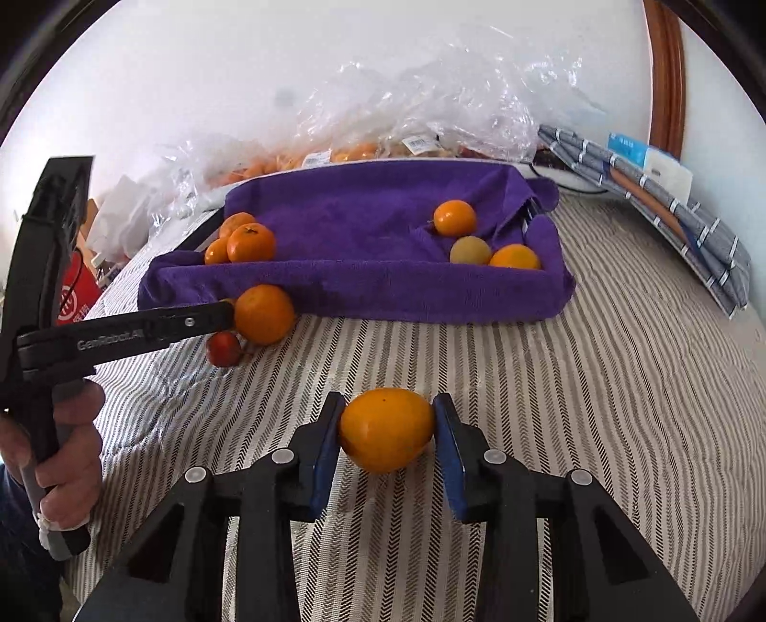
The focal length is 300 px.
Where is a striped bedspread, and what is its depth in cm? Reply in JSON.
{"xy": [599, 383], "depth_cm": 13.0}
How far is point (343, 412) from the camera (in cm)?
10.8
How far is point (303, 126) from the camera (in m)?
0.40
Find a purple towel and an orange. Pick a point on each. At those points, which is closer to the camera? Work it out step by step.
Purple towel: pixel (374, 229), depth ~ 24.1 cm
Orange: pixel (387, 428), depth ~ 9.8 cm
Compare the depths: 9.8 < 24.1
Closer to the camera: orange
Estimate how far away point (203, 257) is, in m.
0.25
